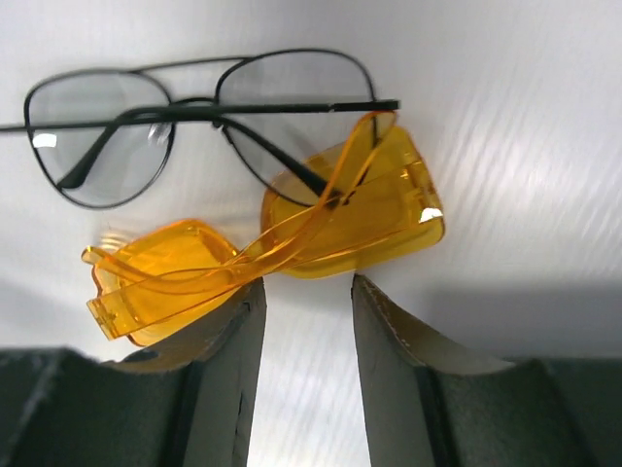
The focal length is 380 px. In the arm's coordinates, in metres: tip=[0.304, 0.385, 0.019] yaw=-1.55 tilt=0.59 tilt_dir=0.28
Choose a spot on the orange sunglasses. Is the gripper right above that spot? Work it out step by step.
Orange sunglasses: pixel (292, 233)
Spot straight below the gripper: (309, 282)
Error right in the image ≈ -0.006 m
Error up in the image ≈ 0.021 m
Image right, in the arm's axes = (cos(yaw), sin(yaw)) = (cos(-1.55), sin(-1.55)) = (0.021, -1.000)
Image up, in the arm's axes = (-sin(yaw), cos(yaw)) = (1.000, 0.021)
Move = error right · image right + error up · image up = -0.006 · (0.021, -1.000) + 0.021 · (1.000, 0.021) = (0.021, 0.006) m
Goal = tip + move = (0.304, 0.385) + (0.021, 0.006) = (0.325, 0.391) m
Length of the move = √(0.021² + 0.006²) = 0.022 m
Lined up (within 0.02 m)? 0.022 ≥ 0.02, so no
